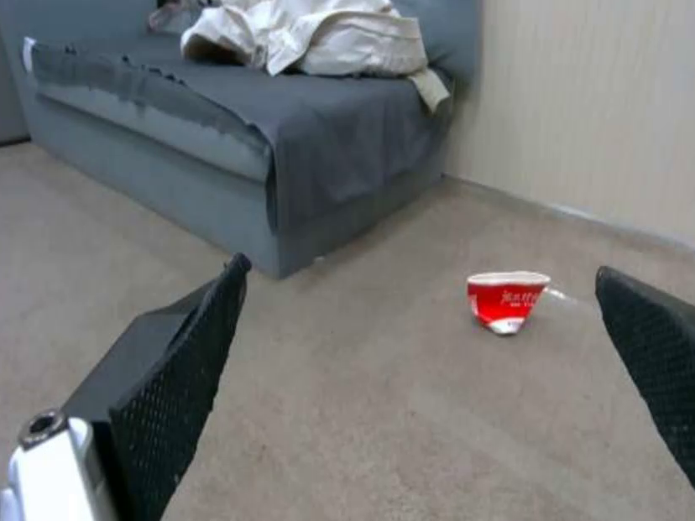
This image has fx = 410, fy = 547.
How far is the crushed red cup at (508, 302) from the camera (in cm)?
79.5
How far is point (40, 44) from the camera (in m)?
1.218
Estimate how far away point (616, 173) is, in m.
1.147
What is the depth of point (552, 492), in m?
0.534
